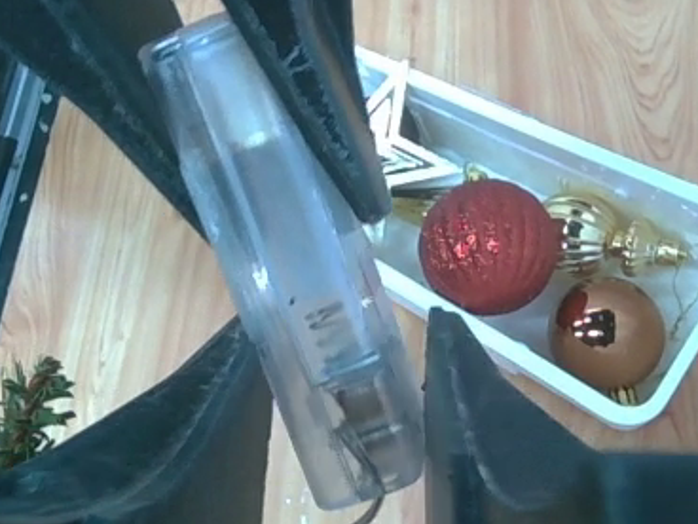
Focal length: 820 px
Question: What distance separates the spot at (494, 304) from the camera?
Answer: about 0.327 m

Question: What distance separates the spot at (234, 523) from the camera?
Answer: about 0.098 m

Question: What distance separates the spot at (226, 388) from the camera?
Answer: about 0.105 m

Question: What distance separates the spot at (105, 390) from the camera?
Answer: about 0.451 m

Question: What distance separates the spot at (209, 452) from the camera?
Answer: about 0.088 m

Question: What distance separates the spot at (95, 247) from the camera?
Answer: about 0.494 m

